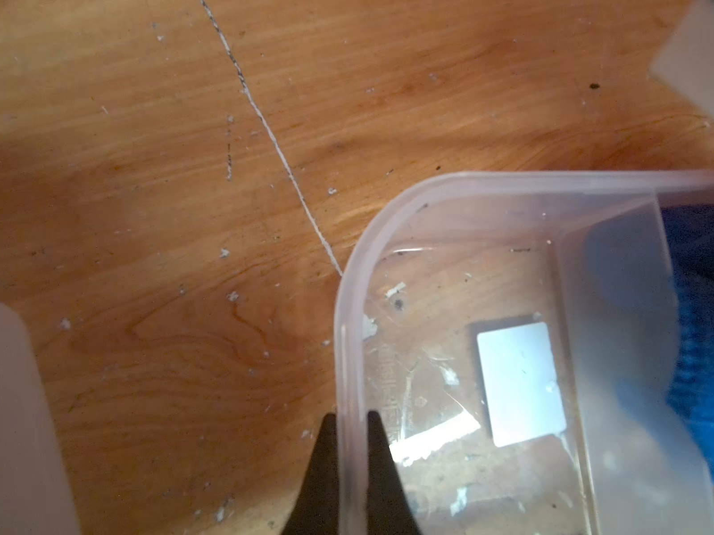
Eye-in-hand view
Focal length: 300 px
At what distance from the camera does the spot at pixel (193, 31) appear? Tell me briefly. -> Somewhere near 14.5 centimetres.
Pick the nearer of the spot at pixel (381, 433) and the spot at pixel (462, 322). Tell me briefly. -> Looks like the spot at pixel (381, 433).
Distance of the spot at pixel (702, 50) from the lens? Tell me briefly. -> Approximately 19.3 centimetres.
